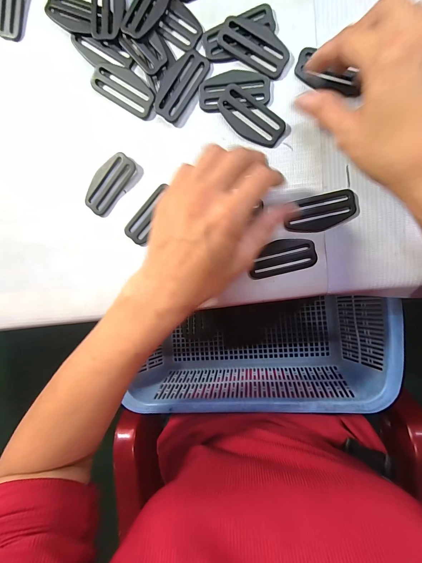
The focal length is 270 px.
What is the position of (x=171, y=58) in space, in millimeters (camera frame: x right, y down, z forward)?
(-34, -192, 236)

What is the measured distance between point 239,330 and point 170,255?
0.955 ft

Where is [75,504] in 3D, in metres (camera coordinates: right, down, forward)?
(-0.105, 0.173, 0.213)

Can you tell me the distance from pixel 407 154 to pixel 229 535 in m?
0.242

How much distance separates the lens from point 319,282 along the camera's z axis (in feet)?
0.801

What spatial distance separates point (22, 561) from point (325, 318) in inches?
15.81

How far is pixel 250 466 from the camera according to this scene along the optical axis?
0.718 ft

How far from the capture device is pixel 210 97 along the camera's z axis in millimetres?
235

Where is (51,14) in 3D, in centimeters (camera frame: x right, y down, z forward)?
(-14.2, -23.7, 24.3)

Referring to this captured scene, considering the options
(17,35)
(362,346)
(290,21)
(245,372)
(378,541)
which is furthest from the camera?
(245,372)

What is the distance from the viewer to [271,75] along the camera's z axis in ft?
0.748

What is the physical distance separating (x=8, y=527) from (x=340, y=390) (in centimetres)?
34.2

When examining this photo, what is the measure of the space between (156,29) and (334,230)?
0.748 ft

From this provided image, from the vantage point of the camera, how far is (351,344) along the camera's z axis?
385 mm

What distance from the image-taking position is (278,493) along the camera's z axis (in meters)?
0.185

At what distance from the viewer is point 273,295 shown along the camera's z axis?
0.835ft

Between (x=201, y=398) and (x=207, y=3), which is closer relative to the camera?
(x=207, y=3)

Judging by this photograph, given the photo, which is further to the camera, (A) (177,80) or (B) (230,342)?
(B) (230,342)

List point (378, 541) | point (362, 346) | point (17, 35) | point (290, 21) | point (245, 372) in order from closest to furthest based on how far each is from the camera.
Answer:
point (378, 541) → point (290, 21) → point (17, 35) → point (362, 346) → point (245, 372)

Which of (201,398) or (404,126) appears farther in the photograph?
(201,398)

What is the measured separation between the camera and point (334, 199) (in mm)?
234

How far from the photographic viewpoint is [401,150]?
6.07 inches

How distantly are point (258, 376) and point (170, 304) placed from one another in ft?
0.872
